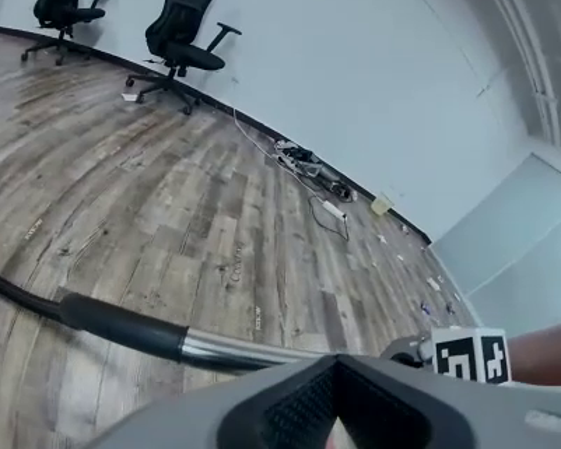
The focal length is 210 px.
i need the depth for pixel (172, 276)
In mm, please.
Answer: 664 millimeters
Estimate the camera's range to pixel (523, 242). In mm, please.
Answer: 1710 millimeters
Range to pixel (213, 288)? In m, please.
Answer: 0.70 meters
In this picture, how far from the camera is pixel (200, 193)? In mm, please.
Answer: 1039 millimeters
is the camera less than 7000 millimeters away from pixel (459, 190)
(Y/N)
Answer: Y
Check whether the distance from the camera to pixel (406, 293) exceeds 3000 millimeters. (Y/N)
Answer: N
